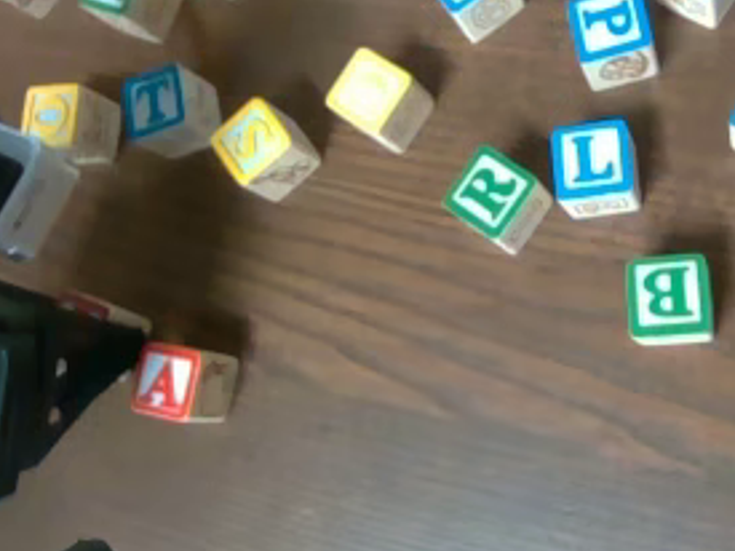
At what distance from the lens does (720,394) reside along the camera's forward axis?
0.321 meters

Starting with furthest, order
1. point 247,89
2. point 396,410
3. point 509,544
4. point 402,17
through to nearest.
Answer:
point 247,89
point 402,17
point 396,410
point 509,544

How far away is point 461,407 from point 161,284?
0.161 metres

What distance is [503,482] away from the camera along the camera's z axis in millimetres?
352

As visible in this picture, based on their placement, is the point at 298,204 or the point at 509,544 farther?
the point at 298,204

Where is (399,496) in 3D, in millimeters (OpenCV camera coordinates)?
(15, 93, 369)

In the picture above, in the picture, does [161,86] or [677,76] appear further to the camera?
[161,86]

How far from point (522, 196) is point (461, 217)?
4.7cm

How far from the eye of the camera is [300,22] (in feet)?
1.417

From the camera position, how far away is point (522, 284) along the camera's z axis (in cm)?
36.3

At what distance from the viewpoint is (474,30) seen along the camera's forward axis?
381 millimetres

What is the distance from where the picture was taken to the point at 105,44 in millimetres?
478

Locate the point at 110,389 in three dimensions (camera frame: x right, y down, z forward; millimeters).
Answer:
(-117, 53, 438)

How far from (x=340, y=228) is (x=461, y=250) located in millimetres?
59

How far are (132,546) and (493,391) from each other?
18.2 cm

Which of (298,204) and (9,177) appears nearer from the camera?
(9,177)

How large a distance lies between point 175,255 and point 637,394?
0.749ft

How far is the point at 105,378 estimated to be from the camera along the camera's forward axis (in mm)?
399

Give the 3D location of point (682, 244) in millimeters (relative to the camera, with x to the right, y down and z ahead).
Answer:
(128, -12, 337)

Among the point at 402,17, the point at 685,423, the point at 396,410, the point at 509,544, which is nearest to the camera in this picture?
the point at 685,423

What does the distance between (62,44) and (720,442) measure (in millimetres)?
386

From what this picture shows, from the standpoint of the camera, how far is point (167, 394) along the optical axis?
389 mm

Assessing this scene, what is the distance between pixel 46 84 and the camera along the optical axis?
48.9cm
